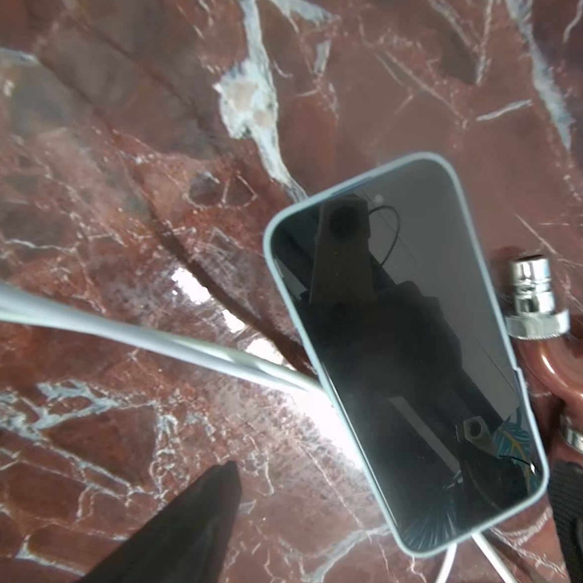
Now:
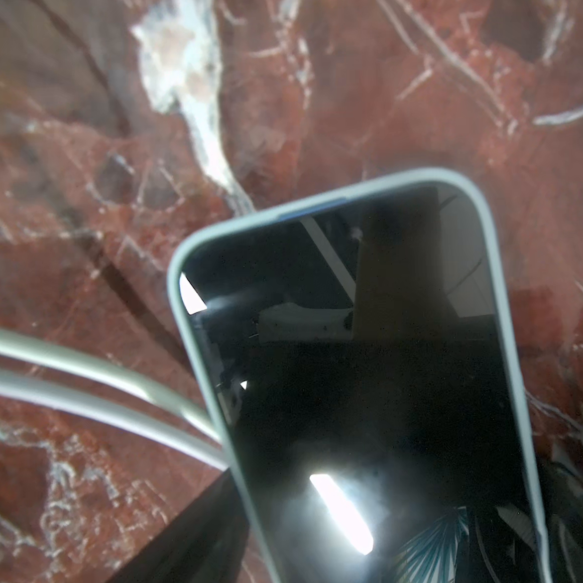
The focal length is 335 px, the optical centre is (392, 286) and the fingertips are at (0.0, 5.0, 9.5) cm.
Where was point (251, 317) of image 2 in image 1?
[319, 263]
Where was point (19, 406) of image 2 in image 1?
[129, 374]
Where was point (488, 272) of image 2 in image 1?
[460, 214]
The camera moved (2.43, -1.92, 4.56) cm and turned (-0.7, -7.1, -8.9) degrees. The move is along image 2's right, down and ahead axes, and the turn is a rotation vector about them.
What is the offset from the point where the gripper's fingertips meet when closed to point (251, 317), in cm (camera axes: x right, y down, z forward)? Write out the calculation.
Same point in image 1: (319, 263)
Lens distortion: small
Corrected for the turn = (319, 263) rotated by (0.7, 7.1, 8.9) degrees = (366, 252)
Disparity in x = 366 − 251 = 115 px
Pixels from centre = 366 − 392 = -26 px
Depth = (focal length × move right − pixels from centre × move ahead) / disparity = (335 × 2.43 − (-26) × 4.56) / 115 = (814.05 − (-118.56)) / 115 = 932.61 / 115 = 8.1 cm
Right of the camera = (x − centre x) × depth / focal length = (251 − 392) × 8.1 / 335 = -3.4 cm
Down from the camera = (y − centre y) × depth / focal length = (317 − 286) × 8.1 / 335 = 0.7 cm
From the fingertips = (right, down, depth) − fingertips = (-3.4, 0.7, 8.1) − (0.0, 5.0, 9.5) = (-3.4, -4.3, -1.4) cm
If I closed now, would that point be between the fingertips? no
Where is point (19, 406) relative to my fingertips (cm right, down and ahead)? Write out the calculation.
Same point in image 1: (129, 374)
Lens distortion: small
Corrected for the turn = (129, 374) rotated by (0.7, 7.1, 8.9) degrees = (182, 327)
Disparity in x = 182 − 19 = 163 px
Pixels from centre = 182 − 392 = -210 px
Depth = (focal length × move right − pixels from centre × move ahead) / disparity = (335 × 2.43 − (-210) × 4.56) / 163 = (814.05 − (-957.6)) / 163 = 1771.65 / 163 = 10.9 cm
Right of the camera ≈ -12.2 cm
Down from the camera ≈ 3.6 cm
From the fingertips = (right, down, depth) − fingertips = (-12.2, 3.6, 10.9) − (0.0, 5.0, 9.5) = (-12.2, -1.4, 1.4) cm
If I closed now, would that point be between the fingertips? no
